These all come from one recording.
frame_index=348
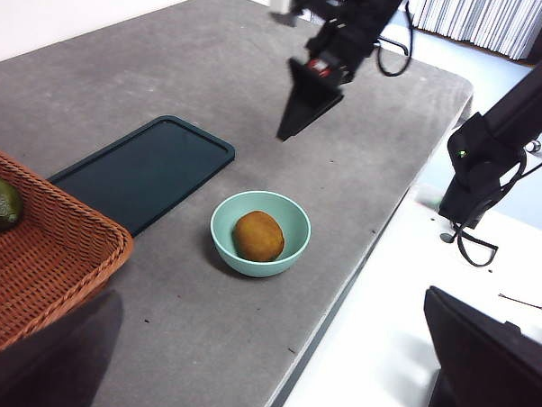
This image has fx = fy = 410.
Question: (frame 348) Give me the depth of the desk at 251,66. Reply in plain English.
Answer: That's 898 millimeters.

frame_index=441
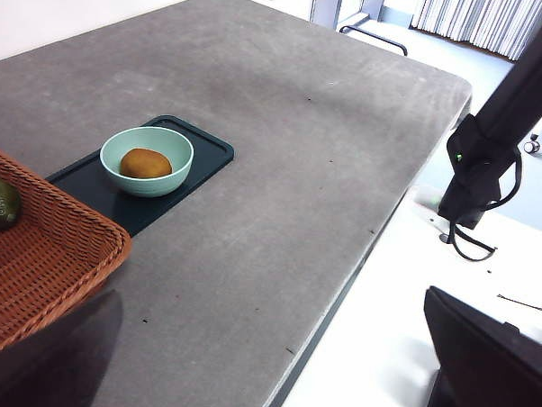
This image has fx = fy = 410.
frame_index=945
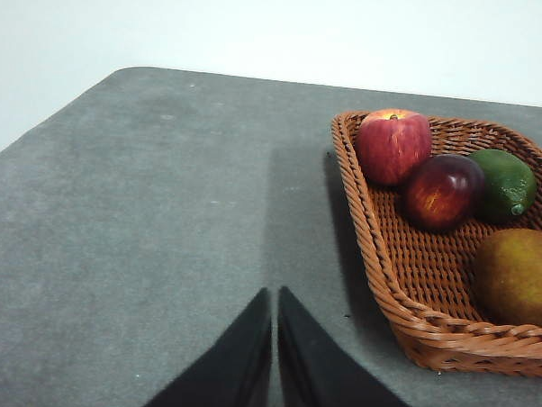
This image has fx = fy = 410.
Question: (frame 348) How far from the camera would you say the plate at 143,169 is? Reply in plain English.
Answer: Looks like 613 millimeters.

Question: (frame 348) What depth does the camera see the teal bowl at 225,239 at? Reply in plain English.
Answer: Approximately 513 millimeters.

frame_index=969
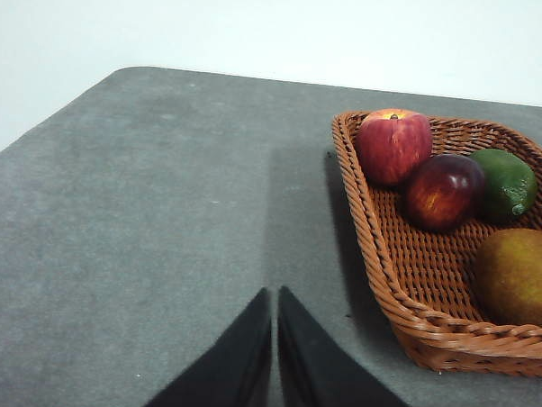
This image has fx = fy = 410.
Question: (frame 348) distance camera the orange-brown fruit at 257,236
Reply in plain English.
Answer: It's about 489 millimeters away.

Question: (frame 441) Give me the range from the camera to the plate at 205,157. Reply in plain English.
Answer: Roughly 651 millimeters.

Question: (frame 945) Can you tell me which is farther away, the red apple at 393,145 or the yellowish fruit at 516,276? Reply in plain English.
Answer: The red apple, I'd say.

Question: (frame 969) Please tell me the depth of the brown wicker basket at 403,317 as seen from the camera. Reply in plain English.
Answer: Estimated at 199 millimeters.

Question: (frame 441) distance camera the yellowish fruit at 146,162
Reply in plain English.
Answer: 555 millimeters.

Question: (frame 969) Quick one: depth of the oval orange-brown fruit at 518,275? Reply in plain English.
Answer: The camera is 244 millimeters from the oval orange-brown fruit at 518,275.

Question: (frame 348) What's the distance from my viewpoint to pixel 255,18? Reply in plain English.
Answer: Somewhere near 1098 millimeters.

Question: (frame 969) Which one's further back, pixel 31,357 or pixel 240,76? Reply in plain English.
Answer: Looks like pixel 240,76.

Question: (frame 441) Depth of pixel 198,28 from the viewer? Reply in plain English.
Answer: Depth: 1009 millimeters.

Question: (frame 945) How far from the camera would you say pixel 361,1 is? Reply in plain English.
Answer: Roughly 635 millimeters from the viewpoint.

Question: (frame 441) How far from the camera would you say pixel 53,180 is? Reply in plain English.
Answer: I'd estimate 574 millimeters.

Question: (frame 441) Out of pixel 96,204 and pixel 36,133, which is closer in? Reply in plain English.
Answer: Pixel 96,204 is nearer.

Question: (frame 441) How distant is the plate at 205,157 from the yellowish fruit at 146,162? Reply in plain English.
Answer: Close to 117 millimeters.

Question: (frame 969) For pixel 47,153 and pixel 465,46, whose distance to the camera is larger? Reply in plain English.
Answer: The farther one is pixel 465,46.

